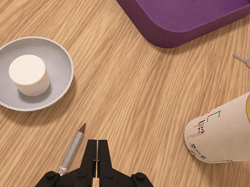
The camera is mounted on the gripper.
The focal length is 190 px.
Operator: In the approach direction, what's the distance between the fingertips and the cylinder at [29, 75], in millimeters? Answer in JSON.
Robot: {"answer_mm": 119}
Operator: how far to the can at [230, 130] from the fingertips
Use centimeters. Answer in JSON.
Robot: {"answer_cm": 14.1}
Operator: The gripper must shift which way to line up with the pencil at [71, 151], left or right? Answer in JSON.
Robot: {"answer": "left"}
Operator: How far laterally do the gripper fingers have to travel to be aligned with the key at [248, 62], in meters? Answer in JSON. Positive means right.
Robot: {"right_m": 0.269}
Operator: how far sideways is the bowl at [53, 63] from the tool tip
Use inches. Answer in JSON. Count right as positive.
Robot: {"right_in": -3.0}
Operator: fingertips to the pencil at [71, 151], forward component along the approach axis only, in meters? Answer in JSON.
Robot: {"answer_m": 0.097}
